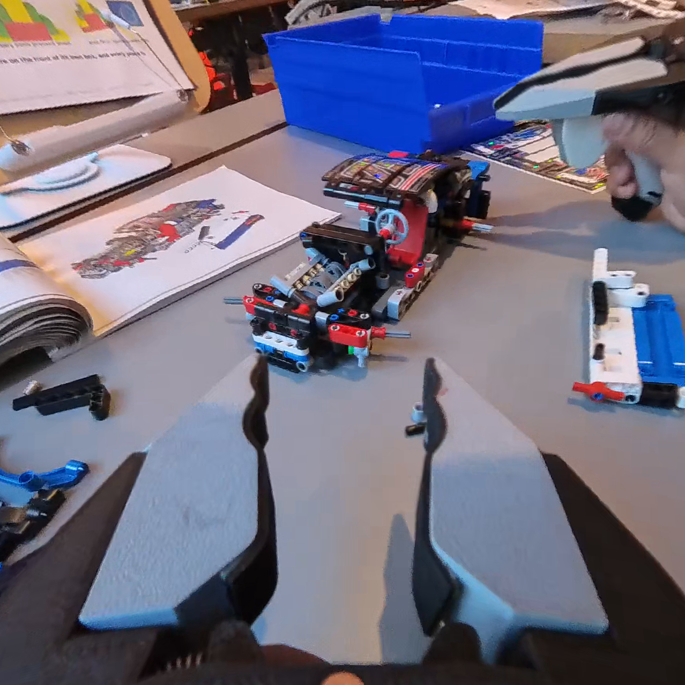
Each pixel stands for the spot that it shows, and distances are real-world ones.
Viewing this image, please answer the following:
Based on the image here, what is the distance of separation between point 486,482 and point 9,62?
0.53 meters

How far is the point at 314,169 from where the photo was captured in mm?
536

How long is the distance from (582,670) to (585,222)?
0.41 metres

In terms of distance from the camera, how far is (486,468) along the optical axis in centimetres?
8.5

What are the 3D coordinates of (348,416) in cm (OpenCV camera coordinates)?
(0.4, 4.3, 23.5)

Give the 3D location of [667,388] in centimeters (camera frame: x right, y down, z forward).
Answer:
(16.8, 2.5, 21.9)

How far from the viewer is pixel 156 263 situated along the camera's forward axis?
1.224 ft

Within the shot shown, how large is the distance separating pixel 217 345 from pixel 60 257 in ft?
0.67

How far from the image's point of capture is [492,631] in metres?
0.06

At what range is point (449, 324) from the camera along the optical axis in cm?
29.3

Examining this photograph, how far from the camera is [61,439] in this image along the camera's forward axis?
235 millimetres

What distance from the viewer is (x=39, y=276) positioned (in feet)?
0.99

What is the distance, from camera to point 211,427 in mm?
98

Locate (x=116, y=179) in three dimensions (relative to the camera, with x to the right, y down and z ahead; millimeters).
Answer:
(-266, -186, 547)

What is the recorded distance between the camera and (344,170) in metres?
0.32
